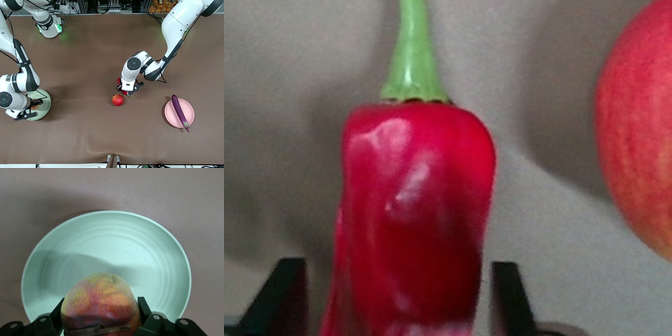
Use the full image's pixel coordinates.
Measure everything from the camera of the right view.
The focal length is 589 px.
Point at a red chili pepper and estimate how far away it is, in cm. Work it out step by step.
Position in the image: (407, 238)
Endpoints: (343, 188), (491, 198)
Size in pixels = √((491 - 343)² + (198 - 188)²) = 148 px
Actual size ≈ 3.7 cm
Distance = focal length · actual size / size in pixels = 589 · 3.7 / 148 = 14.7 cm
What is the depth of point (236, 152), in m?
0.17
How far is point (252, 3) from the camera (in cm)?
15.9
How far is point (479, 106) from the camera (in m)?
0.17
